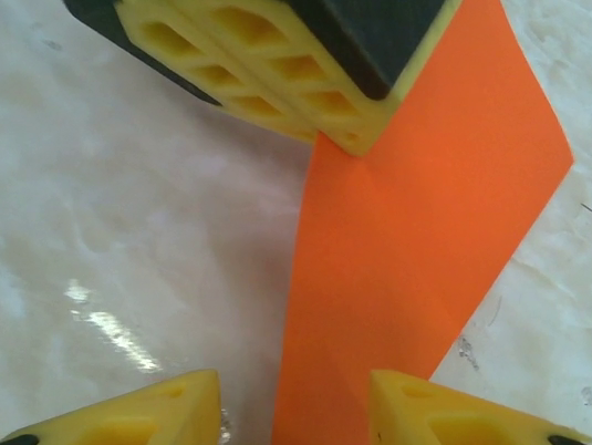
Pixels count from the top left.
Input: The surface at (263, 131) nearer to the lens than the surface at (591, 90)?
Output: yes
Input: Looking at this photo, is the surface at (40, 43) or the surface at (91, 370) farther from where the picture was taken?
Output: the surface at (40, 43)
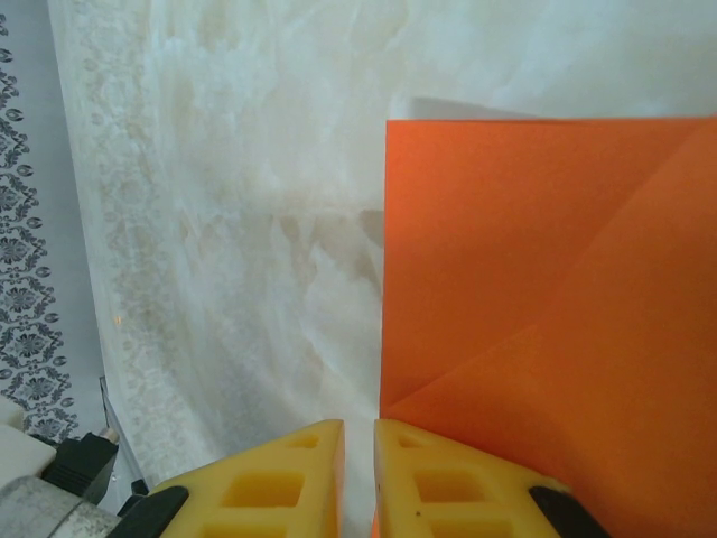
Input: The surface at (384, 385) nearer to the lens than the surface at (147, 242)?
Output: yes
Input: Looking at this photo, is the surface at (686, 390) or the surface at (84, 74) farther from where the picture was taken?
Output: the surface at (84, 74)
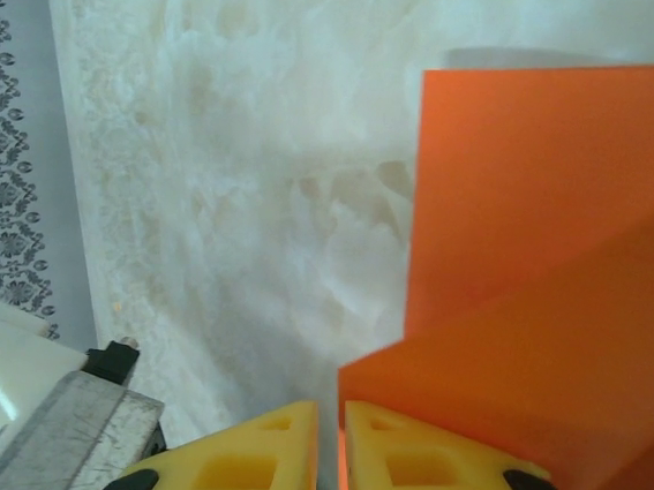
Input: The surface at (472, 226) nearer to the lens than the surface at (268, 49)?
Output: yes
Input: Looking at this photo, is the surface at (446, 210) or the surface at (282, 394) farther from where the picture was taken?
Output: the surface at (282, 394)
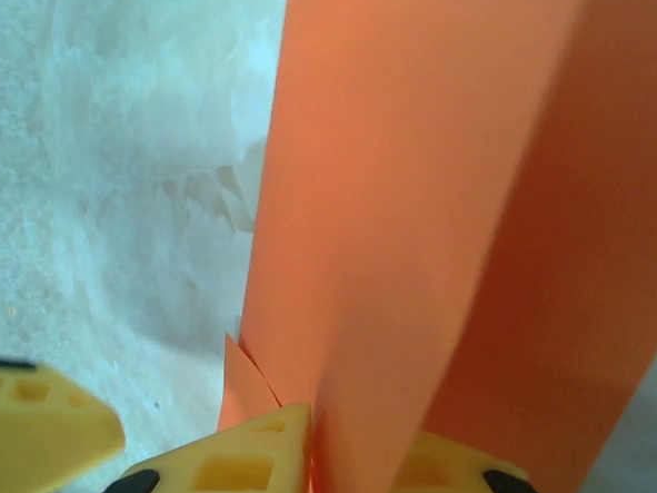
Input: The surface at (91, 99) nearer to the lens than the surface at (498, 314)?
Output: no
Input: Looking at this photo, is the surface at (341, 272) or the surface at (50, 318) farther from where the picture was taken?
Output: the surface at (50, 318)
